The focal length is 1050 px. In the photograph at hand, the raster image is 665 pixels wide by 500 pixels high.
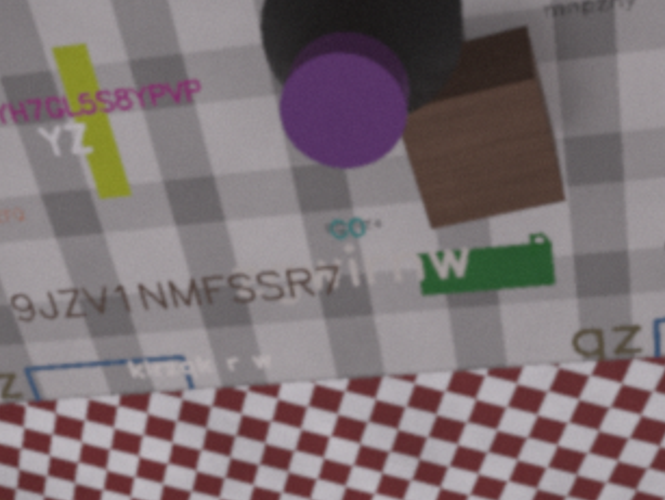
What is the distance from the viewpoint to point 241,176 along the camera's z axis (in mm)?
450

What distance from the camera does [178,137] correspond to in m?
0.44

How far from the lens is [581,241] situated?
450 mm

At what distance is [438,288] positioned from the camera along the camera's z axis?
1.545 feet

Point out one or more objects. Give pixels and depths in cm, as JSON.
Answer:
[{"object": "block", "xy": [486, 135], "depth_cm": 37.1}, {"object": "bottle", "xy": [367, 5], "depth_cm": 25.8}]

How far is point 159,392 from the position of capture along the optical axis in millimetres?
525
